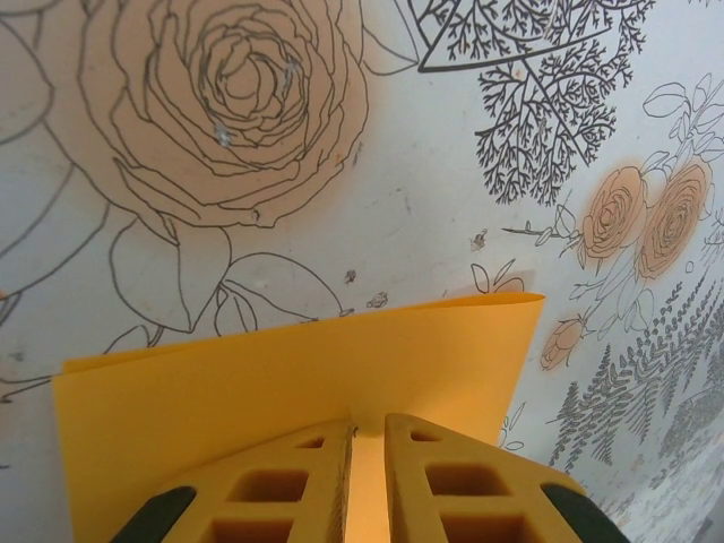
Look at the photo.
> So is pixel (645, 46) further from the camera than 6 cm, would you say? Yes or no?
yes
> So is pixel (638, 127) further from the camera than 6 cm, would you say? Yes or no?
yes
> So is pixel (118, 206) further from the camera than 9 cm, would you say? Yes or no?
no
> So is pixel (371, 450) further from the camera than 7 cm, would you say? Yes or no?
yes
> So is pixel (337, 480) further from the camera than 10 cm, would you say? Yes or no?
no
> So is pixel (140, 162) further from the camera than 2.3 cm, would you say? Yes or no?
yes
